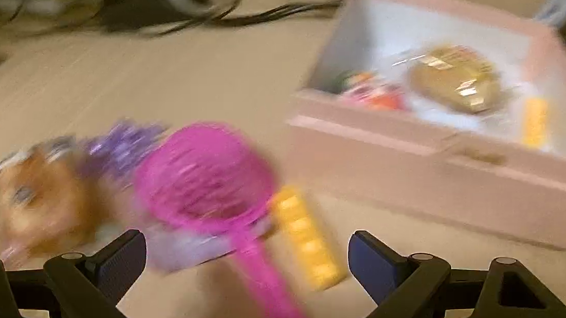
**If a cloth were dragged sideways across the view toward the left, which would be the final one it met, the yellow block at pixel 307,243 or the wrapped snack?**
the yellow block

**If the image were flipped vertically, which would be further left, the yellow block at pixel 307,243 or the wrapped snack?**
the yellow block

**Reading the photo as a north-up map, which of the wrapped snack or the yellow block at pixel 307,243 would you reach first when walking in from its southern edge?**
the yellow block

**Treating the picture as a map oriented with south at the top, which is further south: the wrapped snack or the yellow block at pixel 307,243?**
the wrapped snack

